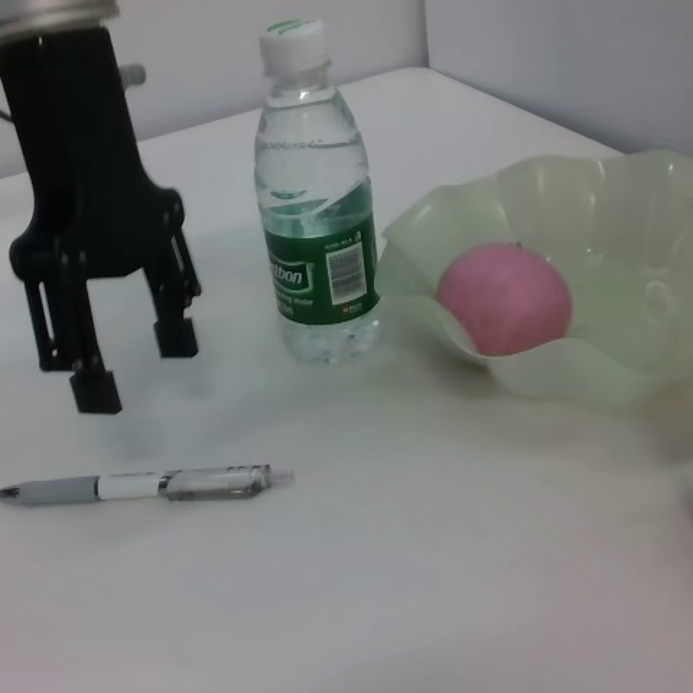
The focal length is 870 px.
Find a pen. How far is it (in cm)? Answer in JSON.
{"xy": [230, 482], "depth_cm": 41.0}
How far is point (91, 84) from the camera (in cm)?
35.4
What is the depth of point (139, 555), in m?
0.39
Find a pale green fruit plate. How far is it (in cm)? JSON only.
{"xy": [621, 224], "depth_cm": 51.2}
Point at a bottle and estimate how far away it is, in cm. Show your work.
Pixel: (311, 155)
Edges: (257, 198), (370, 185)
Apparent size = √((370 - 257)² + (198 - 185)²) = 114 px
Real size ≈ 5.8 cm
Depth = focal length · real size / apparent size = 870 · 5.8 / 114 = 44.3 cm
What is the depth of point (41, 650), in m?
0.36
